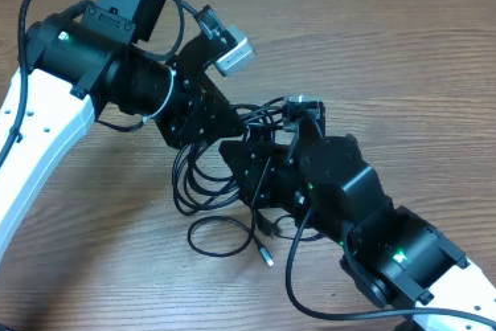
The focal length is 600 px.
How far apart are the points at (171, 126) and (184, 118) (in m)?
0.02
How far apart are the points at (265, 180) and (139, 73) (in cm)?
18.6
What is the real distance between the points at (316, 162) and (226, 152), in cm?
19.1
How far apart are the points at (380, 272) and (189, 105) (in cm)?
23.2
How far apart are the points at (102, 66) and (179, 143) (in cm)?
14.8
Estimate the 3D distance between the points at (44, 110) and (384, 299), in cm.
34.6
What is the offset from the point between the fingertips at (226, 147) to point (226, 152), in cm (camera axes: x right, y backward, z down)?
-0.1, 1.0, 0.6
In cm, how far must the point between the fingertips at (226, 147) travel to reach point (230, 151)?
1.5
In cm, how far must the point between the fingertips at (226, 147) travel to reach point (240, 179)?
5.6
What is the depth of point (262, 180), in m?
0.65
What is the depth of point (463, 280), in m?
0.52
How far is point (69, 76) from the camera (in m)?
0.47
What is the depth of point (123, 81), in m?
0.52
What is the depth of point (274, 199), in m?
0.66
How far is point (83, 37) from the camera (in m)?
0.49
